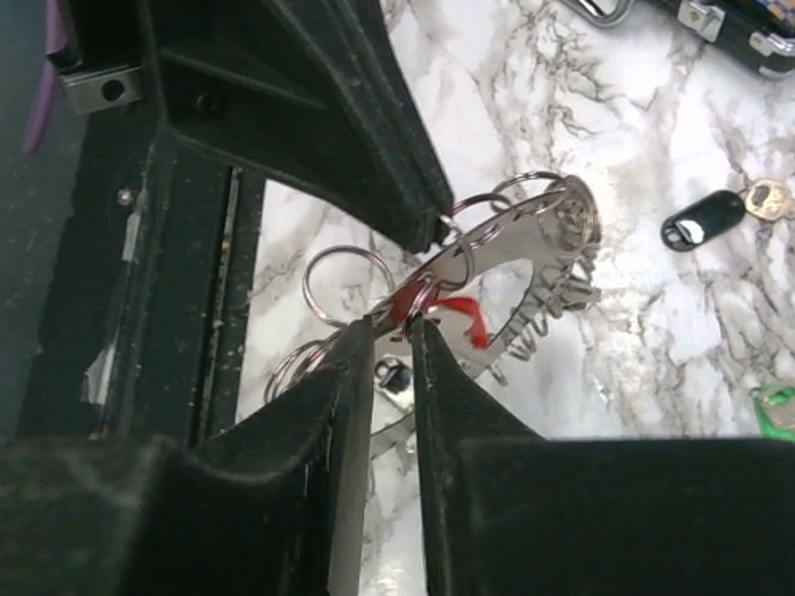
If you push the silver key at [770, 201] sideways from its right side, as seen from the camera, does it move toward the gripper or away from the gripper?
toward the gripper

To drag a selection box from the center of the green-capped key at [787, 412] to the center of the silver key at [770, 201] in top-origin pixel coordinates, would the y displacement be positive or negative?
negative

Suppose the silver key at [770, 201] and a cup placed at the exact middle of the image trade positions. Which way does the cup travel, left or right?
right

